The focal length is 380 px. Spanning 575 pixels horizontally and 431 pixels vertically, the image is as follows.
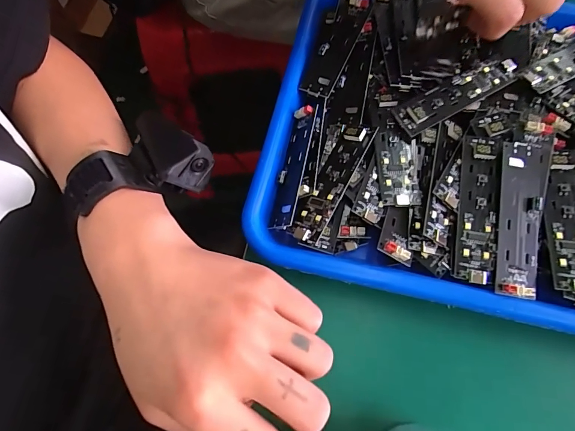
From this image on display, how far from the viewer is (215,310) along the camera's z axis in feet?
0.601

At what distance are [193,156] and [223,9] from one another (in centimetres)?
38.5

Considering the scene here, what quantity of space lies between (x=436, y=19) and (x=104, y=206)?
25.0cm

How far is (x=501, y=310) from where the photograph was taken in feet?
0.732

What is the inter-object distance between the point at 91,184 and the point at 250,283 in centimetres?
11.1

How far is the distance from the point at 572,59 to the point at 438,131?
11.6cm

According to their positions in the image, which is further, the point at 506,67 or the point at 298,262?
the point at 506,67

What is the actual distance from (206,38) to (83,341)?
49.3 centimetres

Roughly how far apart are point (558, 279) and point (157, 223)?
231mm

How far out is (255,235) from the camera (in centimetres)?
23.9

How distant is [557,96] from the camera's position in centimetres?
26.3

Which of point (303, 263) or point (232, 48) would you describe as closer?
point (303, 263)

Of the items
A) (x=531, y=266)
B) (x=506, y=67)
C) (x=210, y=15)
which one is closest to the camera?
(x=531, y=266)

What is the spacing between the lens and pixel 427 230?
0.749 feet

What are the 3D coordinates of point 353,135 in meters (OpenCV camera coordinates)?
(0.044, -0.054, 0.254)

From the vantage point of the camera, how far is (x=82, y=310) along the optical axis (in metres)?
0.322

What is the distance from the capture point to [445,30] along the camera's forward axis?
27.6cm

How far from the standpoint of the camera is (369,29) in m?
0.293

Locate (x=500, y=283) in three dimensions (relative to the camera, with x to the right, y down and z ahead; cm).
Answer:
(12.2, 3.9, 22.3)

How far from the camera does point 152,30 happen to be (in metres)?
0.581

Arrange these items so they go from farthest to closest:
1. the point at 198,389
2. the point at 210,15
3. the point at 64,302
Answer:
the point at 210,15, the point at 64,302, the point at 198,389

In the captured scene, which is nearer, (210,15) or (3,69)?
(3,69)

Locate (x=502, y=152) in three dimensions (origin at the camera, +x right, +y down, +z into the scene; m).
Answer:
(0.132, -0.039, 0.236)
